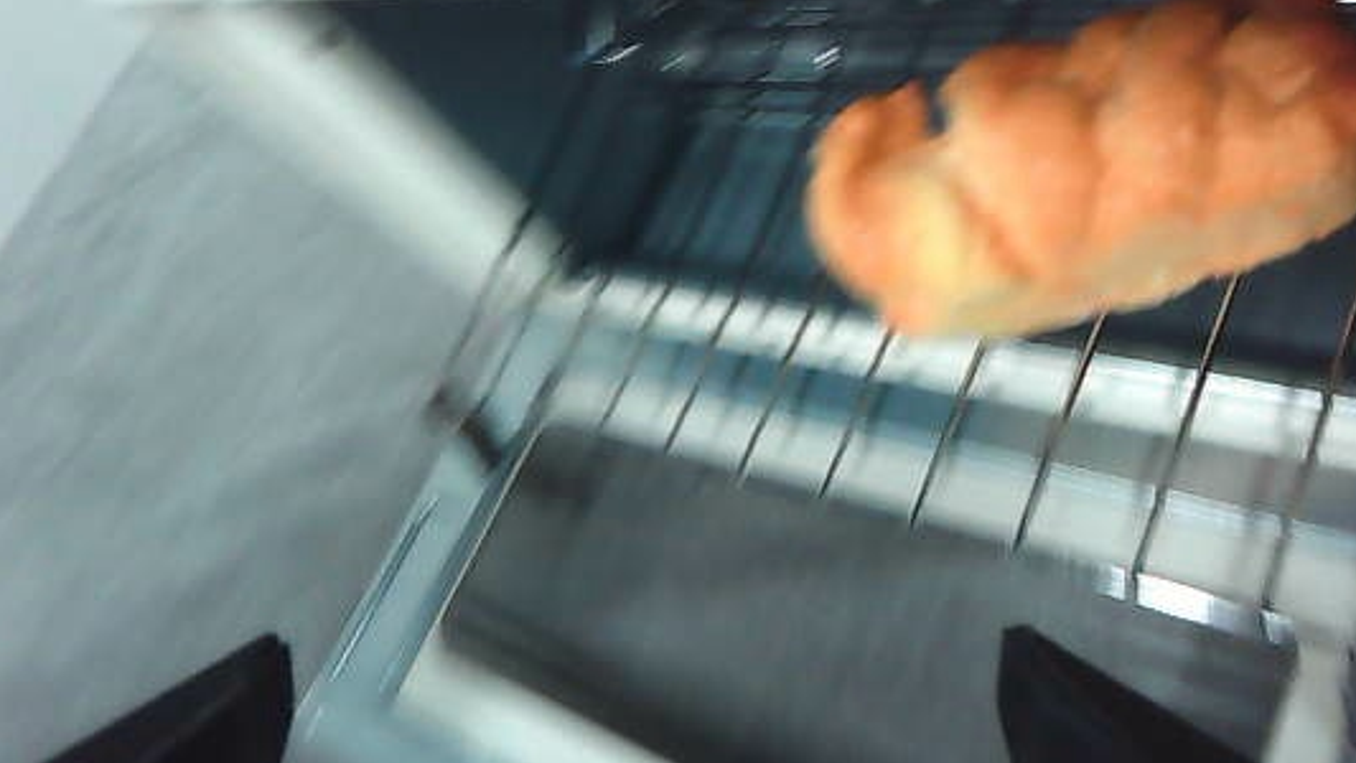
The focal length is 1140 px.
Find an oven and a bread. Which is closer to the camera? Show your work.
Oven: pixel (665, 652), depth ≈ 35.5 cm
Bread: pixel (1146, 156), depth ≈ 20.5 cm
Compare the depths: 20.5 < 35.5
Closer: bread
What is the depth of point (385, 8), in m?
0.315
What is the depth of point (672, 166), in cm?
41.3
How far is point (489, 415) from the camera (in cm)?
44.2
